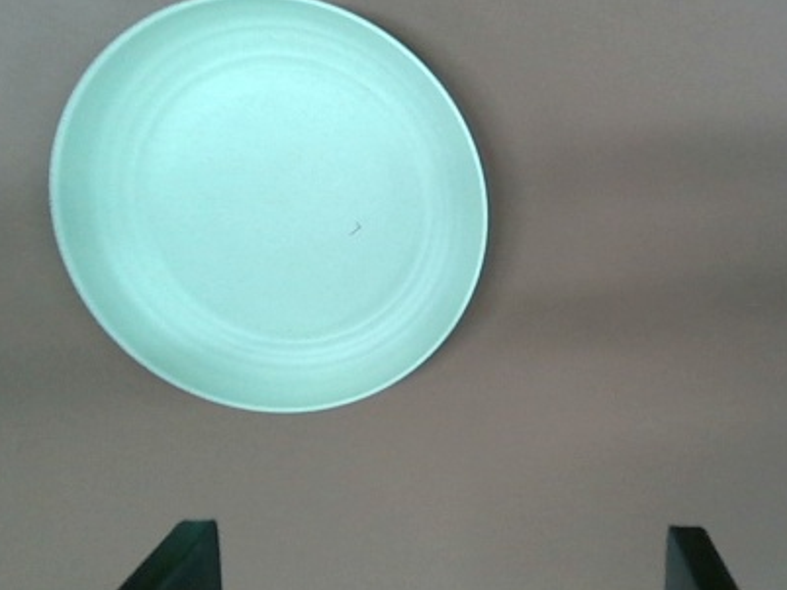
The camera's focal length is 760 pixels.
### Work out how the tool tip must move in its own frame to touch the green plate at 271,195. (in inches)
left 4.4 inches, then up 2.7 inches, then forward 10.3 inches

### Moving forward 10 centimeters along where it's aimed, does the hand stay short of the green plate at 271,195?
yep

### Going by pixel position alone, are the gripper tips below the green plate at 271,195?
yep

